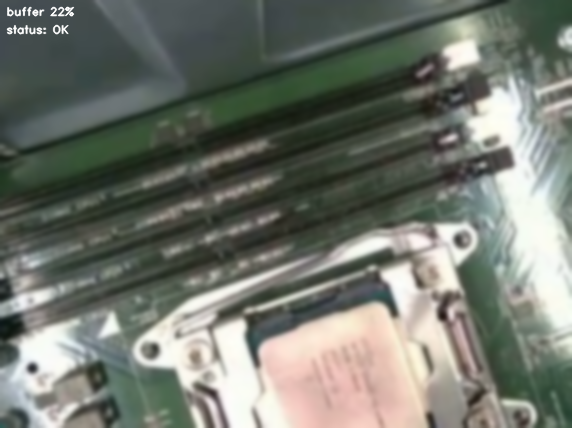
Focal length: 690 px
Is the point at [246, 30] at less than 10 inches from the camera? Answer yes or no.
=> Yes
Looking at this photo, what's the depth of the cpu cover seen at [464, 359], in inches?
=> Approximately 7.6 inches
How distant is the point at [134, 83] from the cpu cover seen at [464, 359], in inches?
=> Approximately 4.6 inches
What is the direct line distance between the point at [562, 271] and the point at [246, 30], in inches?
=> Approximately 4.7 inches
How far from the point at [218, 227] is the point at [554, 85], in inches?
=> Approximately 4.2 inches
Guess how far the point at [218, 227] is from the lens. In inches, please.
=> Approximately 7.7 inches
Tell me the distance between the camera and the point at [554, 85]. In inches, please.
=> Approximately 7.8 inches
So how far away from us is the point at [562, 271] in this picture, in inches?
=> Approximately 7.9 inches
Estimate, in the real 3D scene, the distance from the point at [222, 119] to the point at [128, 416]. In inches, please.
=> Approximately 3.4 inches
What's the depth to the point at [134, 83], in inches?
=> Approximately 6.6 inches
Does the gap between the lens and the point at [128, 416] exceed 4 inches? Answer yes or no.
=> Yes
